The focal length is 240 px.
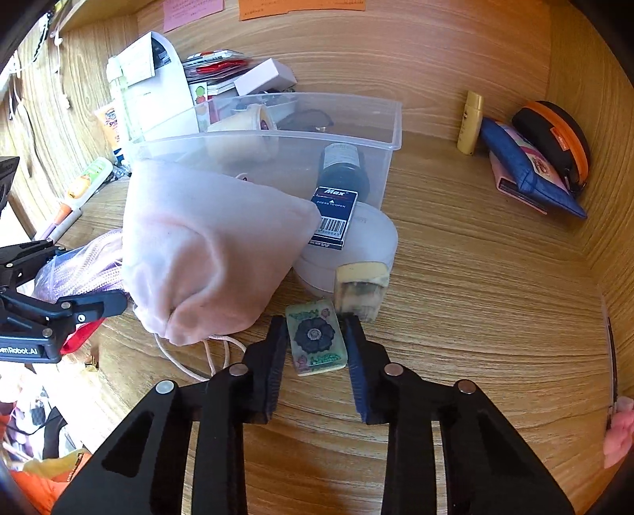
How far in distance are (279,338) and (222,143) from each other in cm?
13.9

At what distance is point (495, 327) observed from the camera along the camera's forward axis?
0.395 feet

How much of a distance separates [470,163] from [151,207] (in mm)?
369

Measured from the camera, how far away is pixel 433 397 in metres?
0.064

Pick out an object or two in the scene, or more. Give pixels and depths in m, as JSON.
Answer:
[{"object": "blue Max box", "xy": [333, 218], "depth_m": 0.135}, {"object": "green flower-print tile", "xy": [316, 337], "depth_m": 0.110}, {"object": "round white case", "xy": [377, 242], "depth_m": 0.130}, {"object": "dark bottle", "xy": [343, 166], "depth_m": 0.143}]

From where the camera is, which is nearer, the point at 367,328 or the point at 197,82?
the point at 367,328

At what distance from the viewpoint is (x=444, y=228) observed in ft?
0.600

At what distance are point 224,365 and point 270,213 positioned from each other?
8.0 cm

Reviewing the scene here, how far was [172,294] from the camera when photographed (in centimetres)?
9.7

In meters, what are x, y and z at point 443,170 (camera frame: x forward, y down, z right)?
(0.253, -0.113, 0.159)

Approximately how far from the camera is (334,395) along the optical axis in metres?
0.105

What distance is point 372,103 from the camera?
22.6cm

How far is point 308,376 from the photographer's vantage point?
11.3 centimetres

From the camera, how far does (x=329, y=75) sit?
307 millimetres

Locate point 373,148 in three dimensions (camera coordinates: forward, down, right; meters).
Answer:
(0.125, -0.065, 0.034)

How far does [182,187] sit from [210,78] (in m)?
0.290

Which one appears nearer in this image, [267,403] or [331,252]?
[267,403]

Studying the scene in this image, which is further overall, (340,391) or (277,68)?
(277,68)
